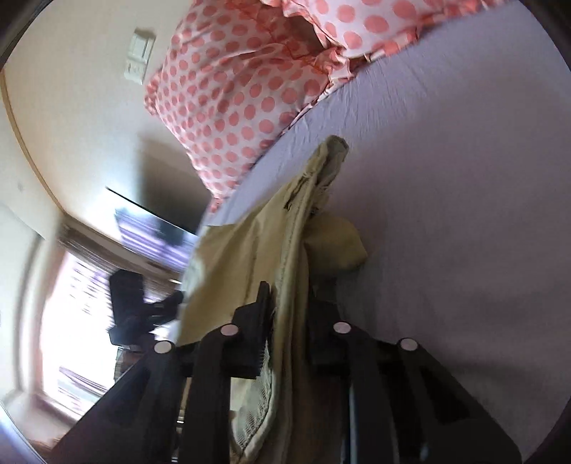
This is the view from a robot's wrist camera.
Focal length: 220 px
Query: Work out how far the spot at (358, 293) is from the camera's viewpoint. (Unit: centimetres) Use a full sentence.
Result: The distance from the camera to the spot at (358, 293) is 10.7 centimetres.
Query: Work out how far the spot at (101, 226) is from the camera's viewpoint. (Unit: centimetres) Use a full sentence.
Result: The distance from the camera to the spot at (101, 226) is 208.4 centimetres.
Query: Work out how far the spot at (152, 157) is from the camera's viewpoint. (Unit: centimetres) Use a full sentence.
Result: The distance from the camera to the spot at (152, 157) is 79.6 centimetres.
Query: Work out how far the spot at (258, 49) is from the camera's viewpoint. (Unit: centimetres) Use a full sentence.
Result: The distance from the camera to the spot at (258, 49) is 31.3 centimetres.
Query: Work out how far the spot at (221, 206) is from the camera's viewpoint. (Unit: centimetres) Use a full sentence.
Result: The distance from the camera to the spot at (221, 206) is 55.3 centimetres.
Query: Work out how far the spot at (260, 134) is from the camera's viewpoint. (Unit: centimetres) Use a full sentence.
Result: The distance from the camera to the spot at (260, 134) is 37.3 centimetres.
